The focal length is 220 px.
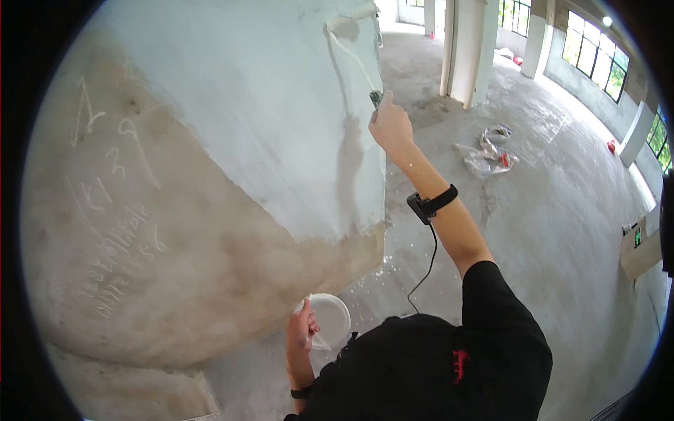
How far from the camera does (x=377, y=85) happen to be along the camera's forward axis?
1.469 ft

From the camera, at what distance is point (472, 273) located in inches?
12.58

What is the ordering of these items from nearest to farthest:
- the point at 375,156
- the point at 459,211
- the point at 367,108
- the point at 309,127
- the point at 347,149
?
1. the point at 459,211
2. the point at 309,127
3. the point at 367,108
4. the point at 347,149
5. the point at 375,156

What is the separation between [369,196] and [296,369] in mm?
651

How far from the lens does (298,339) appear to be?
1.376 ft

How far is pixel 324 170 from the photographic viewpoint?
59.0 cm

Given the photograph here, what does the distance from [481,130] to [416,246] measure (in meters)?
1.804

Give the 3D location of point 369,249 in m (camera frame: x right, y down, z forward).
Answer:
(0.120, 0.160, 1.276)

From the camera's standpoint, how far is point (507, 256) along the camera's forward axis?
140.7 cm

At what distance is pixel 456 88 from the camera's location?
7.802ft

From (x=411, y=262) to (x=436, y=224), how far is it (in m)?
1.352

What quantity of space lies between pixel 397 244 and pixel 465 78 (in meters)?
2.412

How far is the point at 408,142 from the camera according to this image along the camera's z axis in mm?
371

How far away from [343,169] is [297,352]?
0.511 metres

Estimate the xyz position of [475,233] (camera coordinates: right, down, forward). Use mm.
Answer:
(228, 19, 341)

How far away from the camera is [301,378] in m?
0.373

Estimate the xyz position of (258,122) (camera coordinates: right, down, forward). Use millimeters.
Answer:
(-181, -200, 372)

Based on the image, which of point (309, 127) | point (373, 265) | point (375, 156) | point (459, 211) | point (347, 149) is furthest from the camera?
point (373, 265)

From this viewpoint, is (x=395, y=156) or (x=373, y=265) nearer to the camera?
(x=395, y=156)

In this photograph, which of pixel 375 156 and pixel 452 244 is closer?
pixel 452 244

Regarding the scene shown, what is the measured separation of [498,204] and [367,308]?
1.542 meters

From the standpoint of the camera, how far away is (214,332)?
3.099 feet
